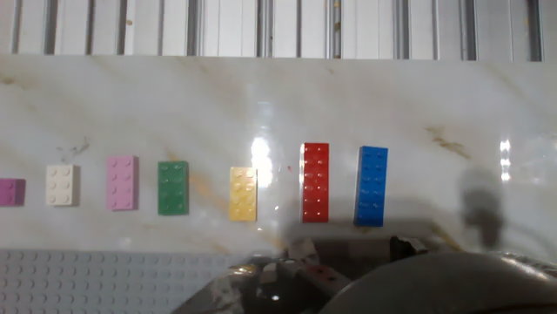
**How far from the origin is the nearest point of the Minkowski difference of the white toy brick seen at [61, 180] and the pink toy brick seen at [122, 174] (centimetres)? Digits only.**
1.7

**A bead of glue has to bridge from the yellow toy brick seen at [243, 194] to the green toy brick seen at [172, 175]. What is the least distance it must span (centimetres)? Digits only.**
2.4

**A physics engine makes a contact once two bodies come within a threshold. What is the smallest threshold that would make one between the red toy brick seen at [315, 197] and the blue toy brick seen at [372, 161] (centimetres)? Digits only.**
1.6

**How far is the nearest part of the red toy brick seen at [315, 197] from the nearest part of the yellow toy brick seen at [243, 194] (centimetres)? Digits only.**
2.8

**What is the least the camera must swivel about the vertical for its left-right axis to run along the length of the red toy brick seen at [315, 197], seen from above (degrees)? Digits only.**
89

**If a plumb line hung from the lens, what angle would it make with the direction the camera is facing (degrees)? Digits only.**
7

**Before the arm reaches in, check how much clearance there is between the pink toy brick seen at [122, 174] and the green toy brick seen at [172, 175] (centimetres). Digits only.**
1.3

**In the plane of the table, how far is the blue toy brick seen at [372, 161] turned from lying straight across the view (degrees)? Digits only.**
85

